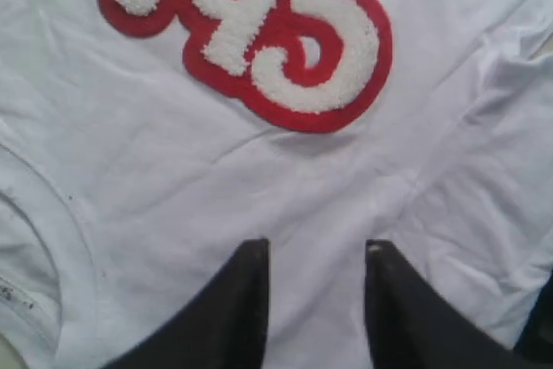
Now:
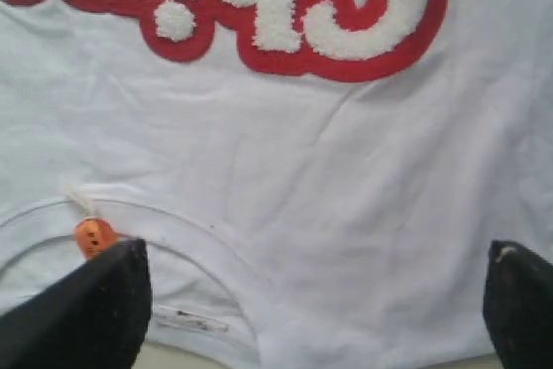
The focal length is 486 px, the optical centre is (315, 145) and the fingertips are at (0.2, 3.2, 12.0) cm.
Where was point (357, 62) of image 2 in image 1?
[284, 110]
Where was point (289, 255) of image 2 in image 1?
[136, 255]
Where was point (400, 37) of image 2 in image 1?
[330, 107]
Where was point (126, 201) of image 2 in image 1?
out of view
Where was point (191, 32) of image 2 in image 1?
[148, 12]
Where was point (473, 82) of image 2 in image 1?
[368, 169]
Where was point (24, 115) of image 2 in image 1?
out of view
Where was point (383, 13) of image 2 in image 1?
[324, 81]
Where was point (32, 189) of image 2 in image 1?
out of view
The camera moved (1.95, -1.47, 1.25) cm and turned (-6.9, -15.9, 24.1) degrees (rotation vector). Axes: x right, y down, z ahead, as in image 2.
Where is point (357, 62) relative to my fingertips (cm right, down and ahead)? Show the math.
Same point in image 1: (284, 110)
Lens distortion: small
With the camera's turn undone = (284, 110) rotated by (6.9, 15.9, -24.1) degrees = (392, 38)
Shift in x = 392 - 357 = 35 px
Pixels from centre = 392 - 315 = 77 px
Depth = (focal length * move right - pixels from centre * move ahead) / shift = (486 * 1.95 - 77 * 1.25) / 35 = (947.7 - 96.25) / 35 = 851.45 / 35 = 24.3 cm
Right of the camera = (x - centre x) * depth / focal length = (357 - 315) * 24.3 / 486 = 2.1 cm
Down from the camera = (y - centre y) * depth / focal length = (62 - 145) * 24.3 / 486 = -4.2 cm
Offset = (right, down, depth) - fingertips = (2.1, -4.2, 24.3) - (0.2, 3.2, 12.0) = (1.9, -7.4, 12.3) cm
Is that point where the fingertips would close? no
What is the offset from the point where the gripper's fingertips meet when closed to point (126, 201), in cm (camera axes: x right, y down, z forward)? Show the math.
Same point in image 1: out of view, so can't triangulate
Depth by eye ≈ 26.4 cm
Right of the camera = (x - centre x) * depth / focal length = (126 - 315) * 26.4 / 486 = -10.3 cm
Down from the camera = (y - centre y) * depth / focal length = (201 - 145) * 26.4 / 486 = 3.0 cm
Offset = (right, down, depth) - fingertips = (-10.3, 3.0, 26.4) - (0.2, 3.2, 12.0) = (-10.5, -0.2, 14.4) cm
Is that point where the fingertips would close? no
